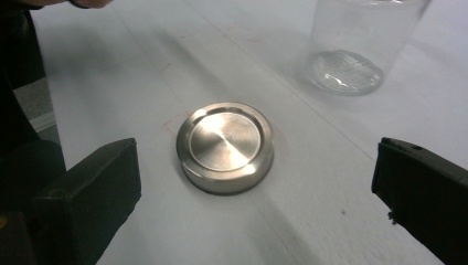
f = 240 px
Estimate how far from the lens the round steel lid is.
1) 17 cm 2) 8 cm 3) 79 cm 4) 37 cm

1

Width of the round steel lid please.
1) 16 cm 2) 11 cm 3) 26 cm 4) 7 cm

4

